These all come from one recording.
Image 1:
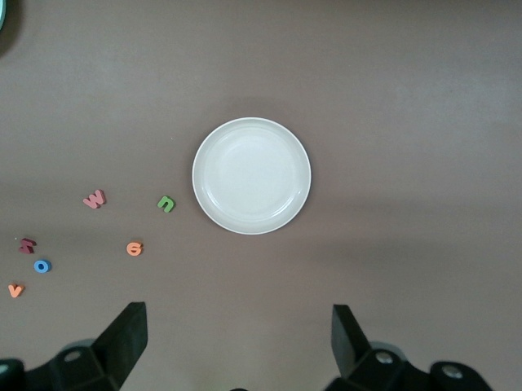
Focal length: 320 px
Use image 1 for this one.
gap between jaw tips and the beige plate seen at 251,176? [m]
0.396

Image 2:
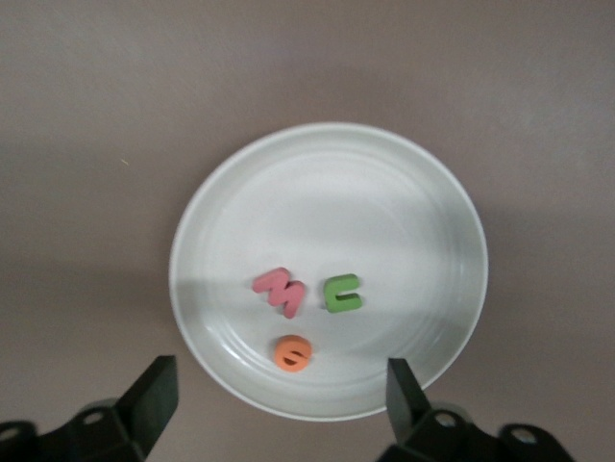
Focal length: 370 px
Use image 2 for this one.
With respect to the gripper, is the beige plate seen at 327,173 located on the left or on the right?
right

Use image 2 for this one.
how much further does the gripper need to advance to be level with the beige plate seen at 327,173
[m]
0.079

